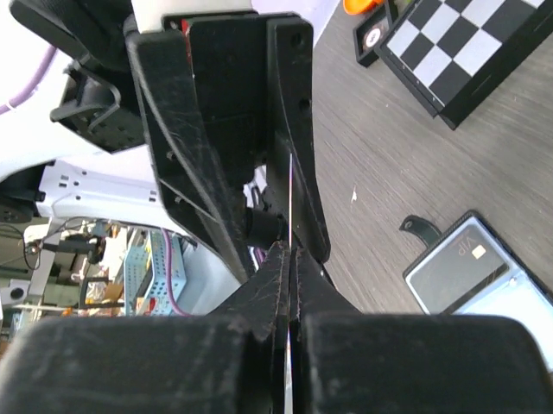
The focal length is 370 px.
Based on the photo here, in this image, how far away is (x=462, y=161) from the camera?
1.223 ft

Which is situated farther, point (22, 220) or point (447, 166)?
point (22, 220)

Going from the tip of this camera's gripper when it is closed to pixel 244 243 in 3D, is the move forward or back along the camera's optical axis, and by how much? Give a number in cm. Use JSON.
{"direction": "forward", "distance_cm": 2.7}

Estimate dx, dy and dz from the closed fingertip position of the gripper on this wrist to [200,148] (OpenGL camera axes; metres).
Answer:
(-0.041, 0.044, -0.024)

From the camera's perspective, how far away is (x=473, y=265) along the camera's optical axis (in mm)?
335

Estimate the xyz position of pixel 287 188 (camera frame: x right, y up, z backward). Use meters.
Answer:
(0.006, 0.010, -0.201)

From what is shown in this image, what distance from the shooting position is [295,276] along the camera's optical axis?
104mm

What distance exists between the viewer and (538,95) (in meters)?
0.324

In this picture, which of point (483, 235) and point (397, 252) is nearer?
point (483, 235)

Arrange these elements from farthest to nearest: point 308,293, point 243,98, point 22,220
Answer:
point 22,220
point 243,98
point 308,293

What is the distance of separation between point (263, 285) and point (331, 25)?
0.666 metres

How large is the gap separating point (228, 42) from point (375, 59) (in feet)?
1.340

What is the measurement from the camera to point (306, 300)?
86 millimetres

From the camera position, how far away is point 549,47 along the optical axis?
12.82 inches

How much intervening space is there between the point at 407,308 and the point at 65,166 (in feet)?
1.441

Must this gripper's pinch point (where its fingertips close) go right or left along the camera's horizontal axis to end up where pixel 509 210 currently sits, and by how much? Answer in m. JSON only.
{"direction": "right", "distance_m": 0.204}

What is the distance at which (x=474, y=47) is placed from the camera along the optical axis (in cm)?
35.2

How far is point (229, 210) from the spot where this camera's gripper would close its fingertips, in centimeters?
4.1

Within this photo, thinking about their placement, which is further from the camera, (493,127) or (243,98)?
(493,127)

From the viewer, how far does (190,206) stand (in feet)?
0.703

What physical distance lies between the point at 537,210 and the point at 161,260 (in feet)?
2.626

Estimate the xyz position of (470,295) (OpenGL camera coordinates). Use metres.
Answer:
(0.177, -0.081, -0.329)

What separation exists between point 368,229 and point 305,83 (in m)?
0.303

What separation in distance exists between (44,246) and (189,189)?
2.594 feet

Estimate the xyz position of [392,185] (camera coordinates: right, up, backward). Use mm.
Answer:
(141, 27, -447)

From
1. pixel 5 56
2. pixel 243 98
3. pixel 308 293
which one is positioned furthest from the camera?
pixel 5 56

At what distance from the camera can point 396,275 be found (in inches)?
16.13
